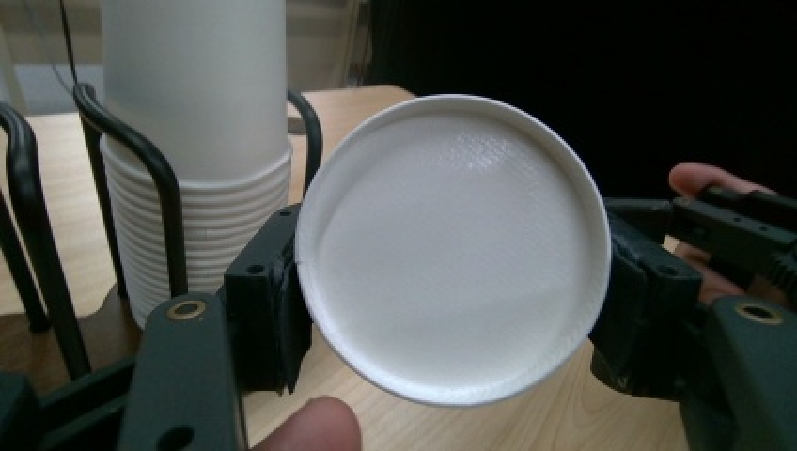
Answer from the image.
Tell me the width of the white paper cup in the real world. (in inches)
2.3 inches

So how far away from us is the white paper cup in this picture? (in inches)
3.2 inches

